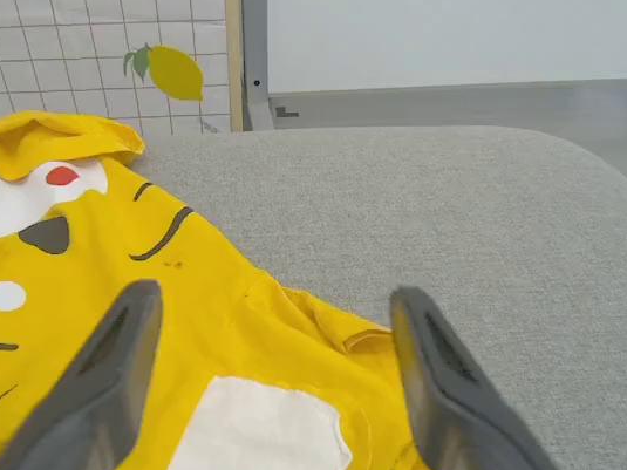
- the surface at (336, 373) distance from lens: 247 millimetres.
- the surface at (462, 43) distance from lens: 1102 millimetres.
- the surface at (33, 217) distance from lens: 309 millimetres.
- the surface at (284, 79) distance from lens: 1087 millimetres.
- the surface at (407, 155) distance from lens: 429 millimetres.
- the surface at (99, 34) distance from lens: 809 millimetres.
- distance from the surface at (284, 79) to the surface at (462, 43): 335 millimetres.
